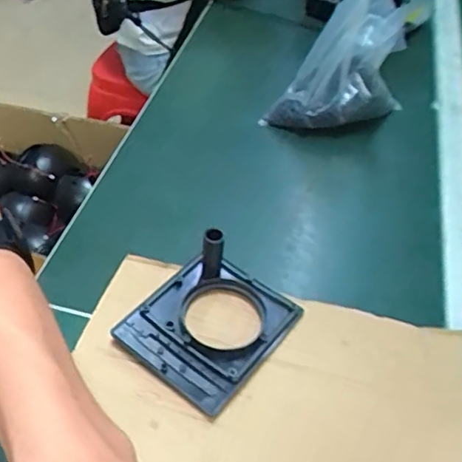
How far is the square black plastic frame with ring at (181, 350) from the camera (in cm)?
51.5
